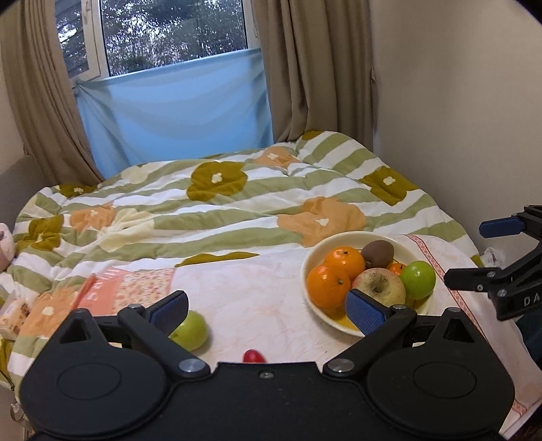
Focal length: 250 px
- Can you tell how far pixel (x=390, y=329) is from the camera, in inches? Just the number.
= 3
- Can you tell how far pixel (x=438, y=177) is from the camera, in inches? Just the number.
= 37
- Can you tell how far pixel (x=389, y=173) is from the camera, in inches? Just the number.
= 37
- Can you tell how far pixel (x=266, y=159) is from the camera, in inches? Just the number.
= 45
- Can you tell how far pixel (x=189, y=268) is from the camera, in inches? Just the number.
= 17
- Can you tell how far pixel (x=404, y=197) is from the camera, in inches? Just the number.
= 32
